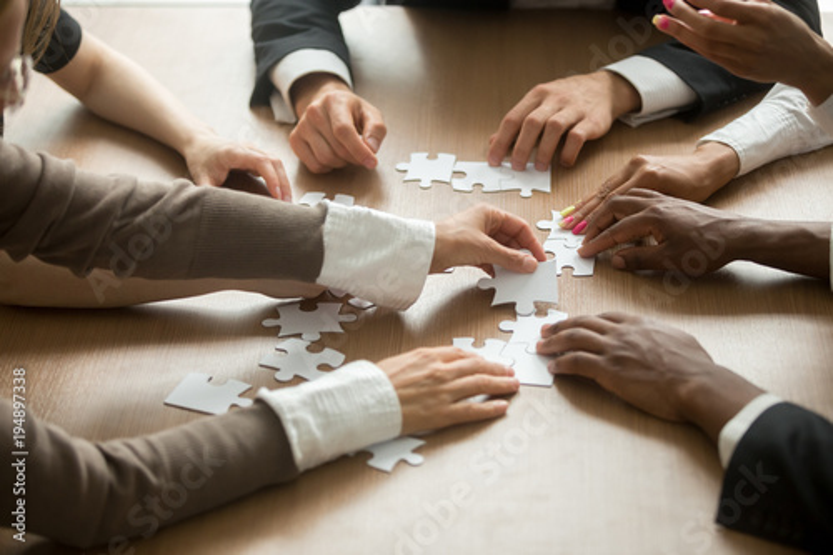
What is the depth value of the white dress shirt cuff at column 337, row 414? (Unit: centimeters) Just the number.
111.5

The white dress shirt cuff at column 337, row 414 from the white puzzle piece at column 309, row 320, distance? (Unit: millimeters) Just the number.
154

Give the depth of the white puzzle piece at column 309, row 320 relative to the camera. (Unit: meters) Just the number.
1.251

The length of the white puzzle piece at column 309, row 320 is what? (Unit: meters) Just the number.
0.078

